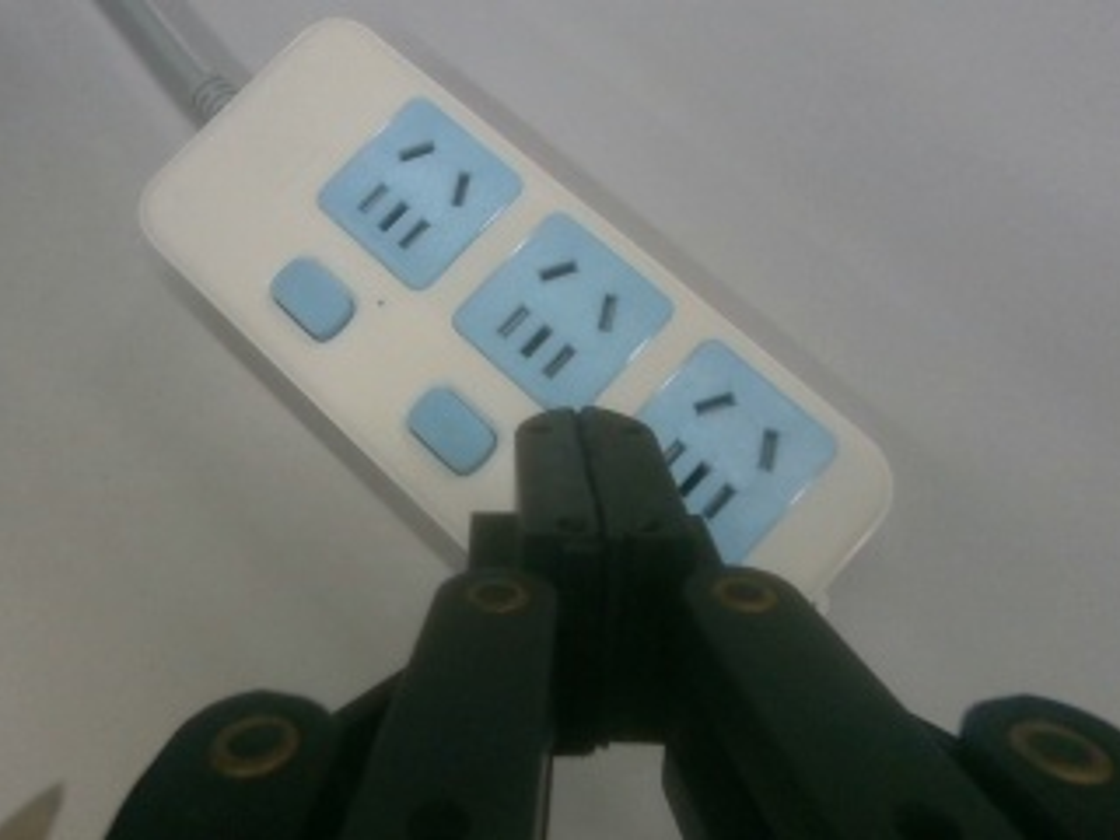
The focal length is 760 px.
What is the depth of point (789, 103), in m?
0.194
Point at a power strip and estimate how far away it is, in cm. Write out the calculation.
Location: (453, 306)
Endpoints: (403, 487), (616, 232)
Size in pixels = sqrt((616 - 403)**2 + (487 - 232)**2) = 332 px
Actual size ~ 7.0 cm
Depth = focal length * actual size / size in pixels = 760 * 7.0 / 332 = 16.0 cm
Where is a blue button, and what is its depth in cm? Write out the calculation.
Location: (453, 428)
Endpoints: (420, 399), (481, 460)
Size in pixels = sqrt((481 - 420)**2 + (460 - 399)**2) = 86 px
Actual size ~ 1.8 cm
Depth = focal length * actual size / size in pixels = 760 * 1.8 / 86 = 15.9 cm
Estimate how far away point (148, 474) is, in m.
0.190
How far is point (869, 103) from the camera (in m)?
0.193
